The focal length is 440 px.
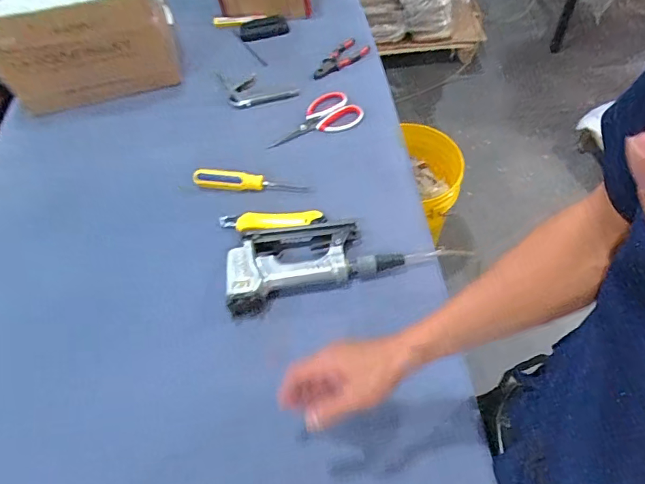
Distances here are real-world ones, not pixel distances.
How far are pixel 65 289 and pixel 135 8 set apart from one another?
0.50 meters

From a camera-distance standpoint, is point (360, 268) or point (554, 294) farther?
point (360, 268)

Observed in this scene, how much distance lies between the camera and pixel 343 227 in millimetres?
685

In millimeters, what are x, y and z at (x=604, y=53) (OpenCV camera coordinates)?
(1297, -867, 1925)

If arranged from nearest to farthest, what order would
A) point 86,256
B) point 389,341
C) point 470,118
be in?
point 389,341 < point 86,256 < point 470,118

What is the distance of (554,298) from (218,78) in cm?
80.7

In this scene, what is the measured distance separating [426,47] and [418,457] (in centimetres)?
195.4

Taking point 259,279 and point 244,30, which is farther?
point 244,30

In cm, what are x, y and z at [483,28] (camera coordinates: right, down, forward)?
(80.0, -105.7, 213.3)

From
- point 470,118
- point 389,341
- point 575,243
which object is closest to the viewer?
point 575,243

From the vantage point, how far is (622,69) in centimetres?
193.1

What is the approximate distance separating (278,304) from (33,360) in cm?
35.2

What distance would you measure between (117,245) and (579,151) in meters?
1.70

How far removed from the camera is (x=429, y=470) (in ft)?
1.65

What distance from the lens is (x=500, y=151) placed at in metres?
1.77

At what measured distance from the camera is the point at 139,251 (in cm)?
75.8

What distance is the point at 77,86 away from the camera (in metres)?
0.87

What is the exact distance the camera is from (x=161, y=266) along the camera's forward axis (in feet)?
2.43

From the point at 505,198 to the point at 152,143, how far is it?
139.7cm

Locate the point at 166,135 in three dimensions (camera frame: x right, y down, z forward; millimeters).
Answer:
(-291, -199, 862)

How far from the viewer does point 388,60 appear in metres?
2.05

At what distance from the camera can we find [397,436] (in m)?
0.53

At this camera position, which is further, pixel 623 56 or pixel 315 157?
pixel 623 56
